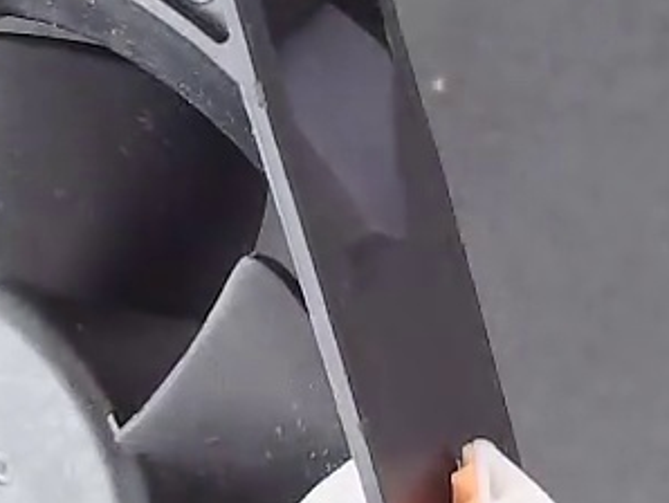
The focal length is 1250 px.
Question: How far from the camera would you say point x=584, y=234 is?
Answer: 314 mm

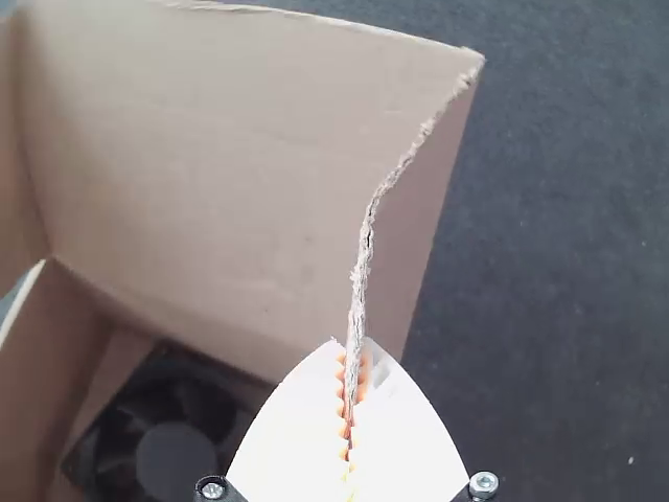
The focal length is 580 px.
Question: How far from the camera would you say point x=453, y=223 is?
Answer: 326 mm

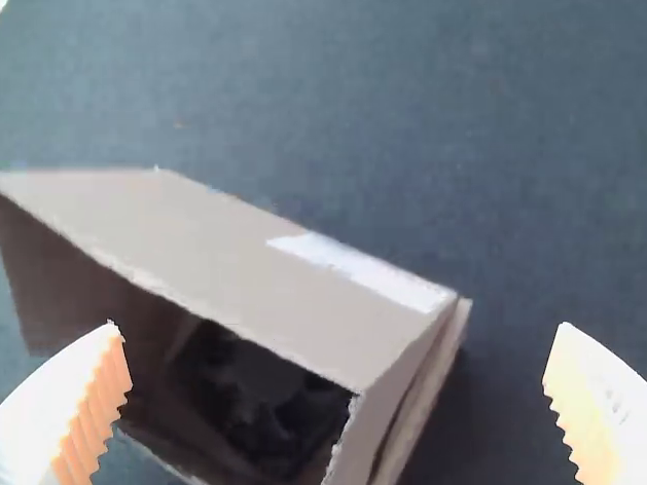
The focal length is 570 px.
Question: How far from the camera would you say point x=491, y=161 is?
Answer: 367 mm

